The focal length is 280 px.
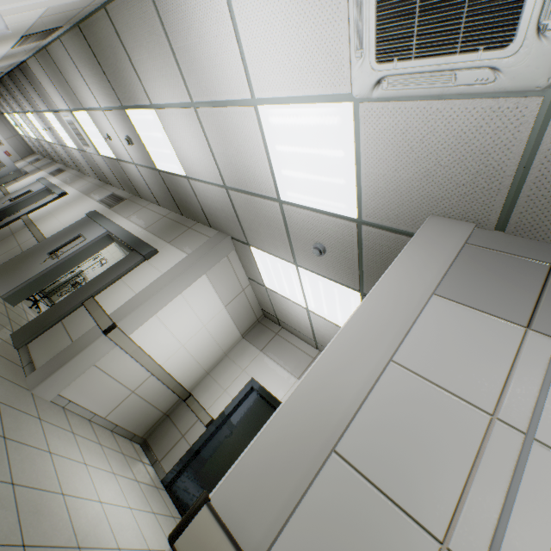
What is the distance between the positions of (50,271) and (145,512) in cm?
455

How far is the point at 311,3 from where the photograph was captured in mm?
1655

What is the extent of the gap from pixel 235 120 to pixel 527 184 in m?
2.41

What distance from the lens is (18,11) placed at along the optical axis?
80.9 inches

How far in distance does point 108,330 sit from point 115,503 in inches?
76.6

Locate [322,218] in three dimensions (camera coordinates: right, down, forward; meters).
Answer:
(0.48, -0.59, 2.82)

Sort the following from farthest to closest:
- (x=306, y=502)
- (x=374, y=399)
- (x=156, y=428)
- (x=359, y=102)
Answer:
(x=156, y=428) > (x=359, y=102) > (x=374, y=399) > (x=306, y=502)

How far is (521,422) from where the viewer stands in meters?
1.08

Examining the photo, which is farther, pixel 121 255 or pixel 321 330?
pixel 121 255

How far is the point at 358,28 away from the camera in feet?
5.04

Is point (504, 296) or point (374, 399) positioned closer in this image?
point (374, 399)

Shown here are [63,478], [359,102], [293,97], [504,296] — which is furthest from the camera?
[63,478]

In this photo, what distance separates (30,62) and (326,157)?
7.49 m

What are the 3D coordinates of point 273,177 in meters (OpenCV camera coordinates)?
(-0.02, -1.05, 2.95)

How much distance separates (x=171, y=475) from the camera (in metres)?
4.40

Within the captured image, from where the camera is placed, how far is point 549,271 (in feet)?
4.91

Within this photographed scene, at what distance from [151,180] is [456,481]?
19.9 ft

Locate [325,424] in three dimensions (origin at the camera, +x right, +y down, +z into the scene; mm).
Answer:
(217, 652, 1209)

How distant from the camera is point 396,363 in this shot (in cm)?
135

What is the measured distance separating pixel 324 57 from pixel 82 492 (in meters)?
4.22

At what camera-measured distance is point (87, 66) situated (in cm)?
418

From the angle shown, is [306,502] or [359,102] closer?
[306,502]

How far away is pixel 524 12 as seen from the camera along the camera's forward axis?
1.12 m
